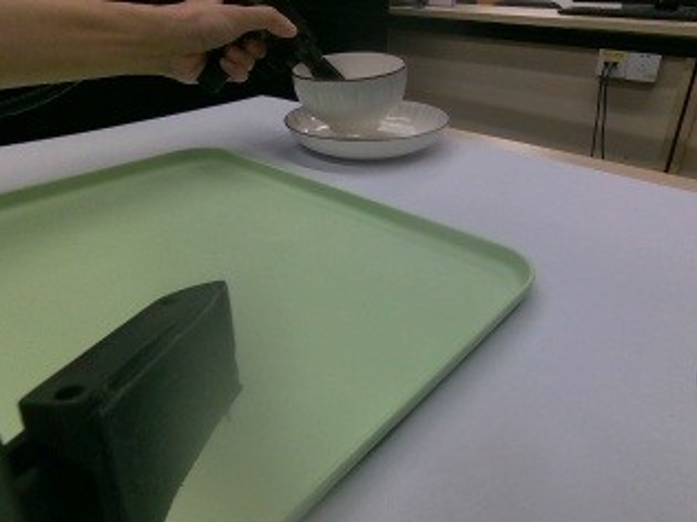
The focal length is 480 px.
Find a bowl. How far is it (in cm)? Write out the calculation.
Position in the image: (350, 105)
Edge pixels: (297, 92), (403, 92)
Span in pixels = 403 − 297 = 106 px
Actual span ≈ 10.8 cm
Distance = focal length × actual span ÷ span in pixels = 480 × 10.8 ÷ 106 = 48.9 cm
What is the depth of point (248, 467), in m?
0.185
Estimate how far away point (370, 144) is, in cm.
46.1
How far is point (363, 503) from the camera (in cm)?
17.6
